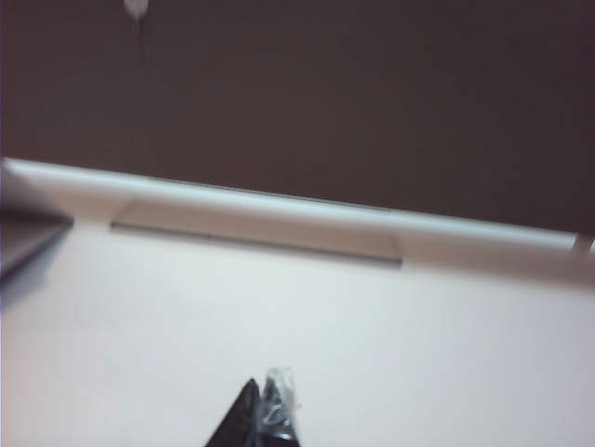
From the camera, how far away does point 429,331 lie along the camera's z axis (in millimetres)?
420

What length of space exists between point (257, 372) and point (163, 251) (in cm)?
21.0

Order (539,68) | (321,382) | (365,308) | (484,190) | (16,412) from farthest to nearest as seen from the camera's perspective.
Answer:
(484,190) > (539,68) > (365,308) > (321,382) > (16,412)

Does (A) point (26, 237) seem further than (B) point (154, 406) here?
Yes

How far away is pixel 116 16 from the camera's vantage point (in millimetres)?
532

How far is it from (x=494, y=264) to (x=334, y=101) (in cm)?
30.8

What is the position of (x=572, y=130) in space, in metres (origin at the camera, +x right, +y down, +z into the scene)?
(0.367, -0.124, 0.578)

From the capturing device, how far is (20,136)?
0.603 meters

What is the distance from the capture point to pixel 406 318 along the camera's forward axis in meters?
0.435

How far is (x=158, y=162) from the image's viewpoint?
24.15 inches

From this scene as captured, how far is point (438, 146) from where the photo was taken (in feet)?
1.946

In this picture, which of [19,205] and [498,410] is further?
[19,205]

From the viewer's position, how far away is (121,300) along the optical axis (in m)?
0.398

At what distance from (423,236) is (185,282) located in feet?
1.168

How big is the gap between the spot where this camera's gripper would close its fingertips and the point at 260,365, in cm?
26.6

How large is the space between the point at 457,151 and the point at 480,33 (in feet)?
0.495

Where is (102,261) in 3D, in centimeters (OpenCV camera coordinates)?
(-21.3, 4.2, 45.2)

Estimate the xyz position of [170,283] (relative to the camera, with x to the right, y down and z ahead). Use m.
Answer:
(-0.135, 0.063, 0.434)

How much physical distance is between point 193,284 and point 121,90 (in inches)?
12.01

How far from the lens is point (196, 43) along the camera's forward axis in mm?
543

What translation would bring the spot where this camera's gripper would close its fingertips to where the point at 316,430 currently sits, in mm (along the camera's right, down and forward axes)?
(19, 110, 204)

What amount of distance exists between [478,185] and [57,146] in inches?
23.97

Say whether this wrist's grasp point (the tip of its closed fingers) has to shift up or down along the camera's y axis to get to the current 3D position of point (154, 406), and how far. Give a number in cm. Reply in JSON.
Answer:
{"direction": "down", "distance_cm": 9.3}

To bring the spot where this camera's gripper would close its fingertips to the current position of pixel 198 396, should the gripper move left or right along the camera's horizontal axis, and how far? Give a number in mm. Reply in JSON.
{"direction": "left", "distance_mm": 68}

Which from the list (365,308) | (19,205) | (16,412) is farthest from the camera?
(19,205)

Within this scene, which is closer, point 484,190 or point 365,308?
point 365,308

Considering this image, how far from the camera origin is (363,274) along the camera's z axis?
0.502 m
